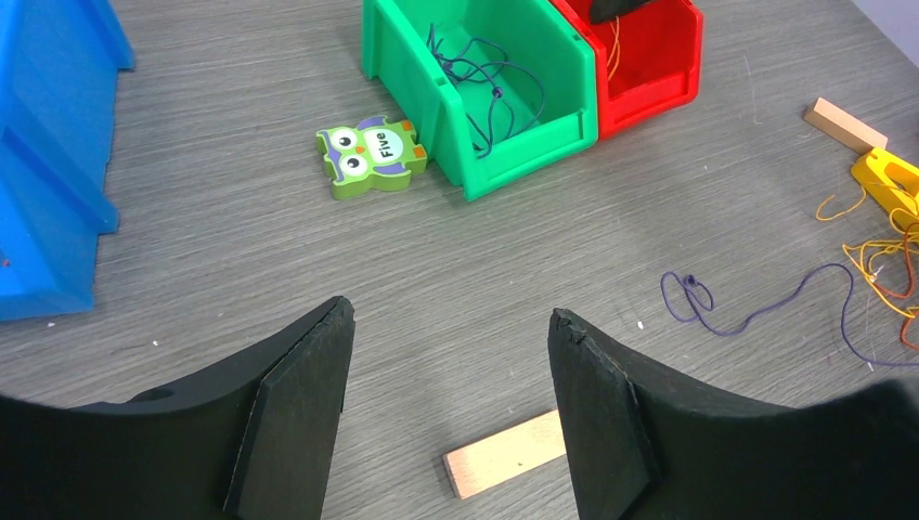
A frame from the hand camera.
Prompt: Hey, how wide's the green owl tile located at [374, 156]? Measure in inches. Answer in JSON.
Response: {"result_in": 2.7}

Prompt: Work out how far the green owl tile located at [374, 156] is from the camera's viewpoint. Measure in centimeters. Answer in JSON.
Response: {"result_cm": 32.4}

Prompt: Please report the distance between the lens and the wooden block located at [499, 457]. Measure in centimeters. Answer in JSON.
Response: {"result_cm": 25.9}

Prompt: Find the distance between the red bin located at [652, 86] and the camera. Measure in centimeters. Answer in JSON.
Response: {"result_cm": 37.2}

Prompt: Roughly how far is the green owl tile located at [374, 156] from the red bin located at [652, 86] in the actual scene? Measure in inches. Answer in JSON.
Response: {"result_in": 9.0}

